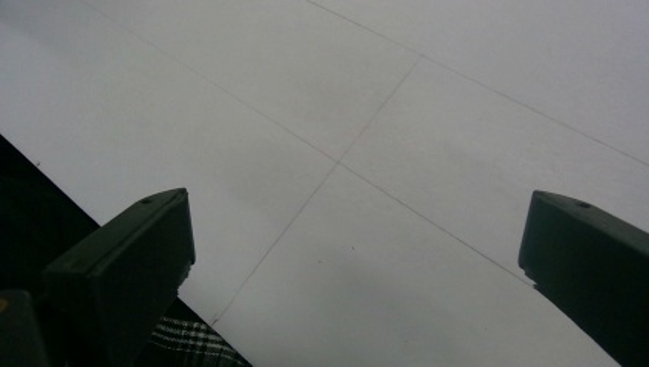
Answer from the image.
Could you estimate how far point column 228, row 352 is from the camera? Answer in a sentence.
Point column 228, row 352 appears at a camera distance of 163 mm.
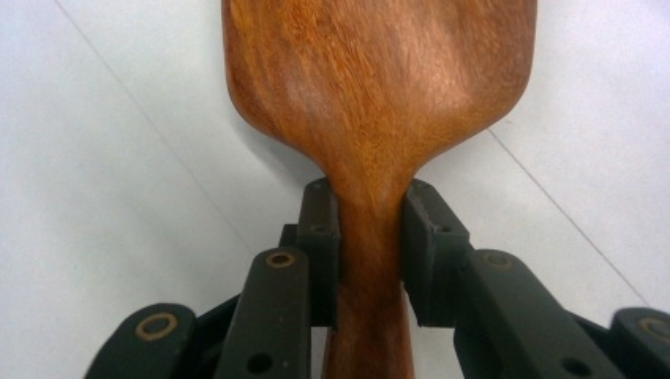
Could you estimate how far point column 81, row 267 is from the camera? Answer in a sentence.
Point column 81, row 267 appears at a camera distance of 127 mm.
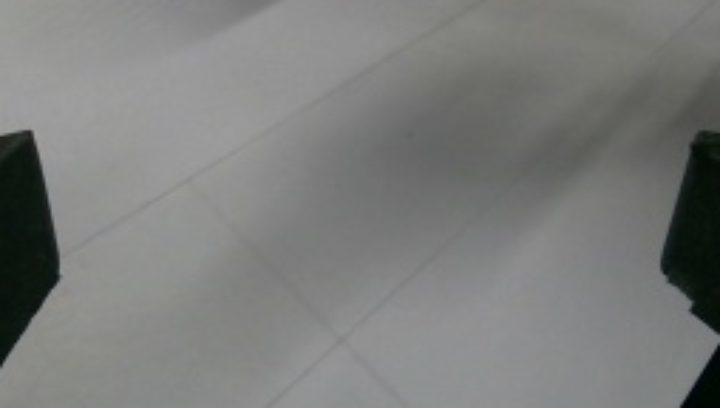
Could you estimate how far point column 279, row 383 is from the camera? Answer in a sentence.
Point column 279, row 383 appears at a camera distance of 216 mm.
